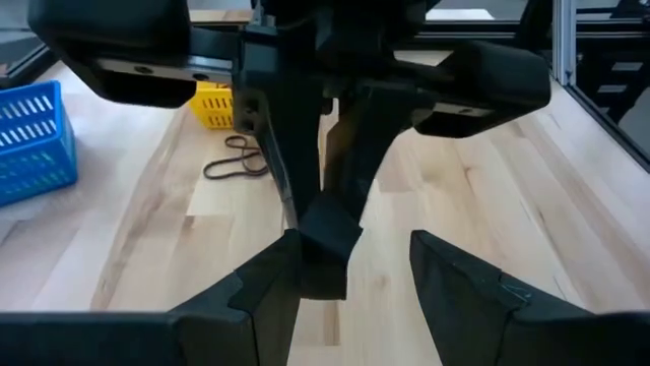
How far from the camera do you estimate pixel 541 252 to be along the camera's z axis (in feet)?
0.862

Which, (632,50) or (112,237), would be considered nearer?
(112,237)

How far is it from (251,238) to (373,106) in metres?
0.186

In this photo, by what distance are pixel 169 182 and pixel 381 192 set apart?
0.203m

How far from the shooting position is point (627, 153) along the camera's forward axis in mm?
347

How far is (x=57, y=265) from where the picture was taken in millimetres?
252

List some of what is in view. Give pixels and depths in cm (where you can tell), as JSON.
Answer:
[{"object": "blue basket", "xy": [31, 142]}, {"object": "yellow basket", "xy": [215, 102], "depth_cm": 34.0}]

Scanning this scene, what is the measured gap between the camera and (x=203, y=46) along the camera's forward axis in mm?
119

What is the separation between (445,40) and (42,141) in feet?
1.695

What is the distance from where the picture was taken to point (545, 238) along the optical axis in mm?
272

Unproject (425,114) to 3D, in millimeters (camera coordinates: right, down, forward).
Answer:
(39, -28, 130)

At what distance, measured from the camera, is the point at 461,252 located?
0.284 ft

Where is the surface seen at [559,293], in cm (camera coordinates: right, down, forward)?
(17.0, 7.9, 23.9)

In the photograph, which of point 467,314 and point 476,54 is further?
point 476,54

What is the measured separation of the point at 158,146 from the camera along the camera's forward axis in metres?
0.351

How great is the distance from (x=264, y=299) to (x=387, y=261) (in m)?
0.206

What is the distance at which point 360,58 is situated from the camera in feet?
0.393

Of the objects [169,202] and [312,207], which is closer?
[312,207]
